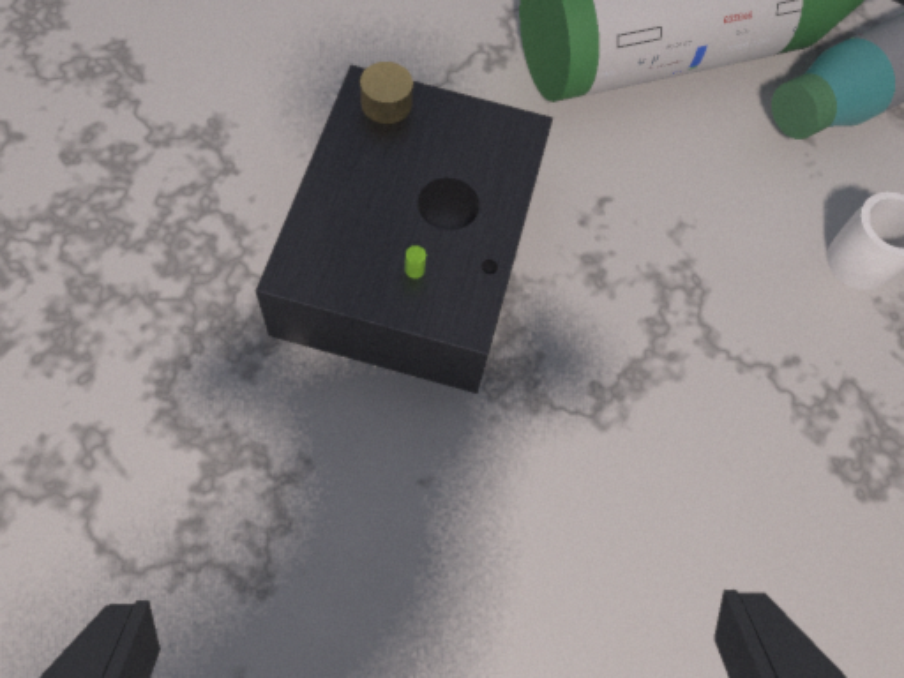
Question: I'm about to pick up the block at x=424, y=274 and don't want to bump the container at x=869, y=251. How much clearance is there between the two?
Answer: 15 cm.

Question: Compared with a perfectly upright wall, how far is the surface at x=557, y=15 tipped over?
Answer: 2°.

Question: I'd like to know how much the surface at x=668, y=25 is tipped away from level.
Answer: 53°.

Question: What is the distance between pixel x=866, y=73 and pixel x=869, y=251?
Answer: 10 cm.

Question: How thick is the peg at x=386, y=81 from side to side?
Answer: 2 cm.

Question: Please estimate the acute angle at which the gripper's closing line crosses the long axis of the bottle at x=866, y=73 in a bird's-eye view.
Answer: 30°.

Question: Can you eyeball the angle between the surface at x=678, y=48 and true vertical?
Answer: 15°.

